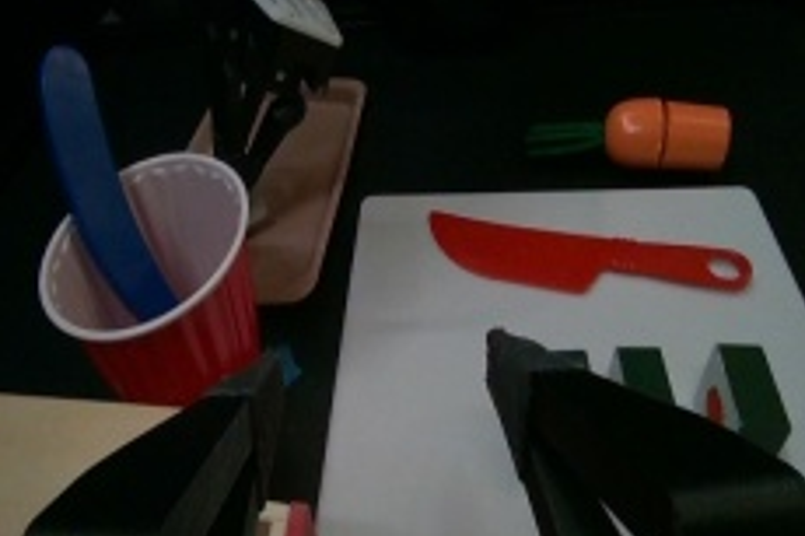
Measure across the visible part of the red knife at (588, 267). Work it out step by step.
Physical size ~ 3.2 cm
Edge pixels: (585, 290), (592, 238)
Apparent size = sqrt((592 - 585)**2 + (290 - 238)**2) = 52 px
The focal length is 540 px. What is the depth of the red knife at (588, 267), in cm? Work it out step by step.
Depth = focal length * physical size / apparent size = 540 * 3.2 / 52 = 33.2 cm
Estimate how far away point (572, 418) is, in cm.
9.9
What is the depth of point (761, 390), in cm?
23.3
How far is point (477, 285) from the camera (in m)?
0.339
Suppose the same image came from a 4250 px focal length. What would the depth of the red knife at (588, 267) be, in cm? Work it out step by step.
Depth = focal length * physical size / apparent size = 4250 * 3.2 / 52 = 261.5 cm
